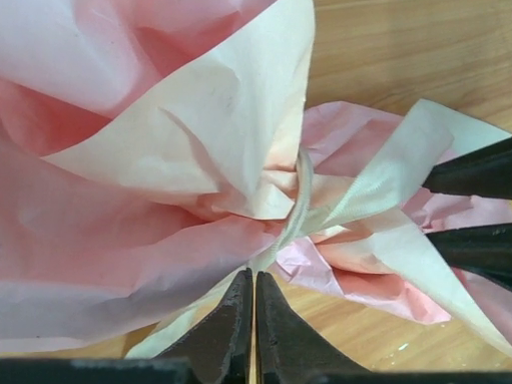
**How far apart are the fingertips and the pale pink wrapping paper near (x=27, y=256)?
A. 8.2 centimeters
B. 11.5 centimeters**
A

